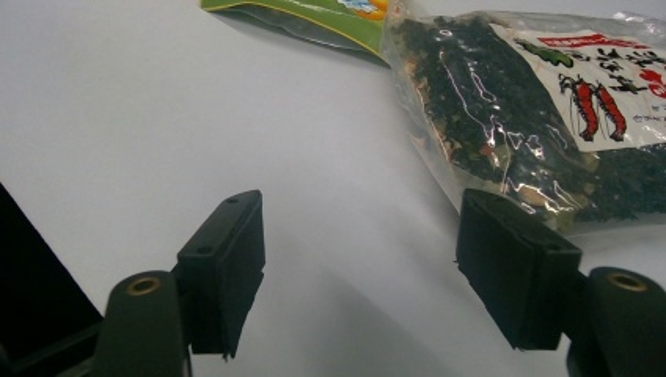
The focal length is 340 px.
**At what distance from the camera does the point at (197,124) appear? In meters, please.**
around 0.175 m

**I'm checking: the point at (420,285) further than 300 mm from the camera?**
no

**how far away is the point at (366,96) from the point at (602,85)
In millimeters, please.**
around 121 mm

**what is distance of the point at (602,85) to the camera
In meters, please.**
around 0.174 m

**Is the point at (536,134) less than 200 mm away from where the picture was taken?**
yes

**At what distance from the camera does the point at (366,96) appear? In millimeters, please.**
around 200 mm

